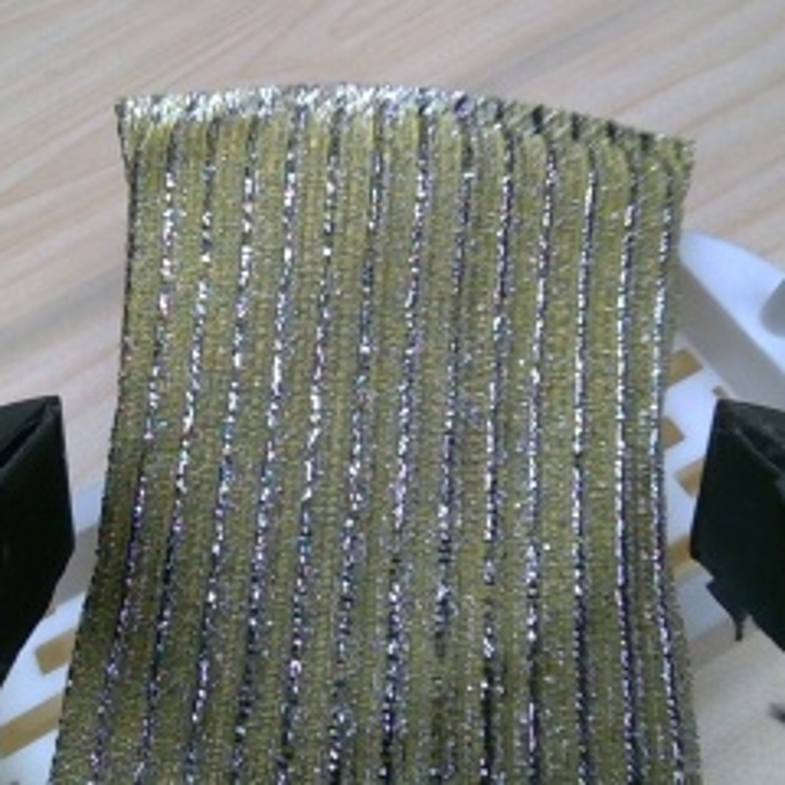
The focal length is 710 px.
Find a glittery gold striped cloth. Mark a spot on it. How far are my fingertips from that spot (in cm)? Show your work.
Where the fingertips would meet: pixel (378, 440), depth ≈ 11.4 cm
Glittery gold striped cloth: pixel (381, 600), depth ≈ 8.7 cm
Forward = object depth - fingertip depth = 8.7 - 11.4 = -2.7 cm
Right of the fingertips ≈ -0.2 cm
Down from the fingertips ≈ 1.8 cm
Distance = √(forward² + right² + down²) = √((-2.7)² + (-0.2)² + 1.8²) = 3.3 cm
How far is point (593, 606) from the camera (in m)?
0.089
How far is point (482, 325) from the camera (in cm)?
9.1
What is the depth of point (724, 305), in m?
0.115
